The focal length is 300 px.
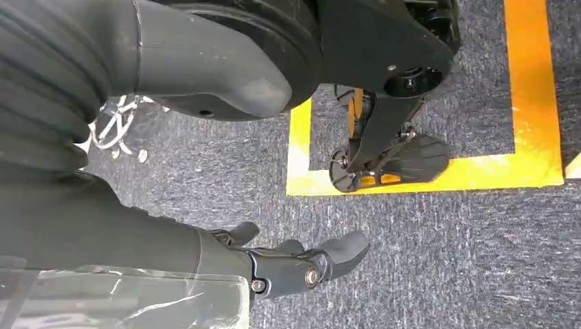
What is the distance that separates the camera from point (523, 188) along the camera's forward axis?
1.522 ft

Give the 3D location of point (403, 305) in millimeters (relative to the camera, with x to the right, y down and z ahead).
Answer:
(196, 241, 512)

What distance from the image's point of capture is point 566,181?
43.9 cm

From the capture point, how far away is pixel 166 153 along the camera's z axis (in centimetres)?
96.3

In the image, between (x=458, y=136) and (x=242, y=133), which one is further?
(x=242, y=133)

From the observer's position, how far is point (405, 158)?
21.56 inches

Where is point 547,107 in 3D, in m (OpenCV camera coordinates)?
(0.411, -0.094, 0.469)

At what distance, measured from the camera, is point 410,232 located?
535mm

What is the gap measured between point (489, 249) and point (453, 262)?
0.189 ft

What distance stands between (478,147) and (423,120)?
0.107m

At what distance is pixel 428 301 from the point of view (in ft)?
1.620

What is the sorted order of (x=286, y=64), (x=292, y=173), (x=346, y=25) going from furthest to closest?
(x=292, y=173) > (x=346, y=25) > (x=286, y=64)

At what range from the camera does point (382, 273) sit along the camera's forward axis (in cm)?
54.3

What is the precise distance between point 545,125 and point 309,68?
19.84 inches

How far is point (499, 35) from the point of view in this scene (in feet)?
1.735

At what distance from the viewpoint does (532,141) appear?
0.470 metres

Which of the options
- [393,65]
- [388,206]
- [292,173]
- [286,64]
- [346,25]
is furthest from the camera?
[292,173]

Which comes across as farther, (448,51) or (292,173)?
(292,173)

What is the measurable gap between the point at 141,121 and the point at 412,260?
3.278 ft

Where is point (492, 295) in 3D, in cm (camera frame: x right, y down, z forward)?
(31.1, 19.8, 45.3)

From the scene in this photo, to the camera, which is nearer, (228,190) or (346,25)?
(346,25)

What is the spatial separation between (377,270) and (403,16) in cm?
47.7

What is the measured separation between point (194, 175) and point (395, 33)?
2.562 feet
